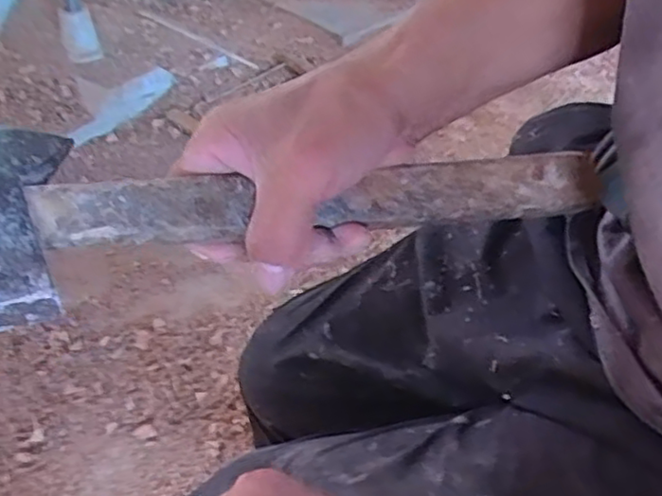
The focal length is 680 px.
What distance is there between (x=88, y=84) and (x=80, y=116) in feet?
0.247

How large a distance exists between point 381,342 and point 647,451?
228 mm

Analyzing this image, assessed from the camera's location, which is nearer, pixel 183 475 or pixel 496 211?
pixel 496 211

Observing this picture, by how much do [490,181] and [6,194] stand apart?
0.750ft

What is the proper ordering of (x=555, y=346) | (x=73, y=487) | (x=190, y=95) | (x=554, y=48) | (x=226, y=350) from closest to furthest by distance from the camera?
(x=554, y=48) < (x=555, y=346) < (x=73, y=487) < (x=226, y=350) < (x=190, y=95)

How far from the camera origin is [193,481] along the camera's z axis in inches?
38.22

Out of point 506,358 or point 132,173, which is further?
point 132,173

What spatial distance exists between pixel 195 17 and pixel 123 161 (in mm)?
634

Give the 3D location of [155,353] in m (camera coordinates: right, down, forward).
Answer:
(-0.286, 0.172, 1.106)

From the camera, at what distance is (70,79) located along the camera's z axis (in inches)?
58.75

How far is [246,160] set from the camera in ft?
1.006

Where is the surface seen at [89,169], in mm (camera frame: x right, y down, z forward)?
(-508, -165, 1427)

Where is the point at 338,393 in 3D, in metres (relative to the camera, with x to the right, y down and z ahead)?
(0.006, 0.113, 0.525)

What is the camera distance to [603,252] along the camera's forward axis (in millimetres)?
400

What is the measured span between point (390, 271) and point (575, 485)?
0.748 ft

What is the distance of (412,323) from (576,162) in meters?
0.184

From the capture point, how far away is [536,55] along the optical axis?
346mm

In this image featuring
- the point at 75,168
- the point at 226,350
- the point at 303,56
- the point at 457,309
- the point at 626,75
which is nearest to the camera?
the point at 626,75

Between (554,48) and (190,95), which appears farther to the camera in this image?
(190,95)

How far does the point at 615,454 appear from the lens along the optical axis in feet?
1.071

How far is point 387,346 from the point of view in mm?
518

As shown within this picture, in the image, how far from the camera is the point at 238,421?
1.049 m

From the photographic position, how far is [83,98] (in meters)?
1.480
